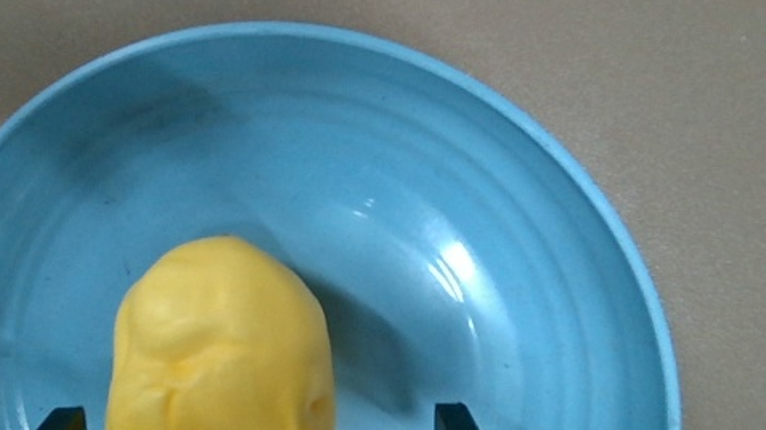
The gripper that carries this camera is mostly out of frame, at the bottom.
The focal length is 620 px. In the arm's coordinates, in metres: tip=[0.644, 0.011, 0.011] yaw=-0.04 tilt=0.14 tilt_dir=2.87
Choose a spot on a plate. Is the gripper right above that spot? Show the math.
Plate: pixel (479, 278)
Going straight down, the gripper lands at: (261, 427)
Error right in the image: about 0.055 m
Error up in the image: about 0.040 m
Image right, in the arm's axes = (cos(yaw), sin(yaw)) = (cos(-0.04), sin(-0.04)) = (0.999, -0.040)
Image up, in the arm's axes = (-sin(yaw), cos(yaw)) = (0.040, 0.999)
Move = error right * image right + error up * image up = 0.055 * (0.999, -0.040) + 0.040 * (0.040, 0.999) = (0.057, 0.038) m
New position = tip + move = (0.644, 0.011) + (0.057, 0.038) = (0.701, 0.049) m
Distance to move = sqrt(0.057^2 + 0.038^2) = 0.069 m
Lined up (within 0.02 m)? 0.069 >= 0.02, so no
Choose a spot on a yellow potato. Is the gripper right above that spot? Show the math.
Yellow potato: pixel (222, 390)
Going straight down, the gripper lands at: (261, 427)
Error right in the image: about 0.000 m
Error up in the image: about 0.027 m
Image right, in the arm's axes = (cos(yaw), sin(yaw)) = (cos(-0.04), sin(-0.04)) = (0.999, -0.040)
Image up, in the arm's axes = (-sin(yaw), cos(yaw)) = (0.040, 0.999)
Move = error right * image right + error up * image up = 0.000 * (0.999, -0.040) + 0.027 * (0.040, 0.999) = (0.001, 0.027) m
New position = tip + move = (0.644, 0.011) + (0.001, 0.027) = (0.645, 0.038) m
Distance to move = sqrt(0.001^2 + 0.027^2) = 0.027 m
Lined up (within 0.02 m)? 0.027 >= 0.02, so no
